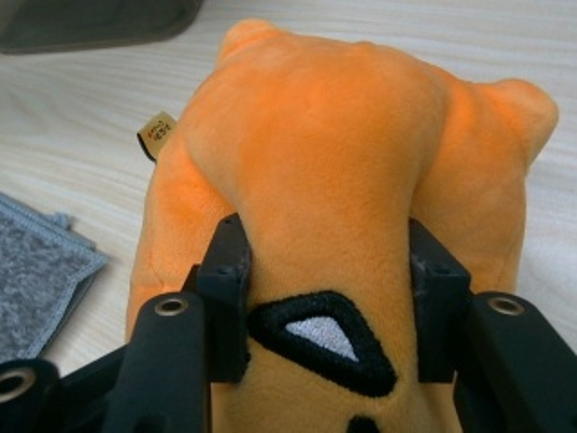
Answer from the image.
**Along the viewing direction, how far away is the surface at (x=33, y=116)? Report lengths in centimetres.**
27.6cm

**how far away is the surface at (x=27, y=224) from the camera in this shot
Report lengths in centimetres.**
21.1cm

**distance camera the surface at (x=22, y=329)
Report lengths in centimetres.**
18.4cm

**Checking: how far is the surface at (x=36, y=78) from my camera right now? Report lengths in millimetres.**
297mm

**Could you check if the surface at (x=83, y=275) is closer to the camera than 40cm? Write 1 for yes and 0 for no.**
1

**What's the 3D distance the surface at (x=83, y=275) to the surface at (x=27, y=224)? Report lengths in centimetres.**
5.4cm

